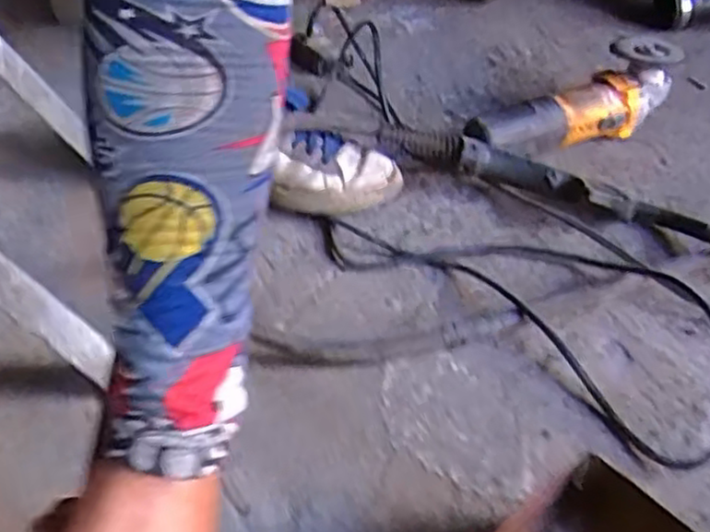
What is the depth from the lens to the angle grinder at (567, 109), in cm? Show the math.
Edges: (496, 147), (679, 48)
True span parallel to the image plane ≈ 23.3 cm
Apparent span = √((679 - 496)² + (147 - 48)²) = 208 px
Focal length ≈ 710 px
Distance from the camera = focal length · true span / apparent span = 710 · 23.3 / 208 = 79.5 cm
